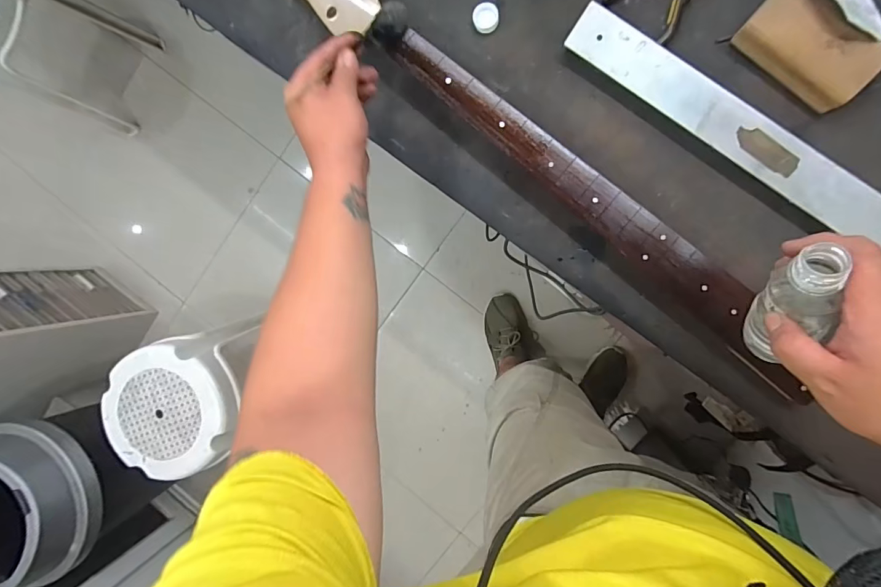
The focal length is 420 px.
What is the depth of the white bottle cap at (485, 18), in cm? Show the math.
Opposite edges: (485, 1), (485, 35)
True size ≈ 4.2 cm
Size in the image = 35 − 1 = 34 px
Distance = focal length × true size ÷ size in the image = 420 × 4.2 ÷ 34 = 51.9 cm
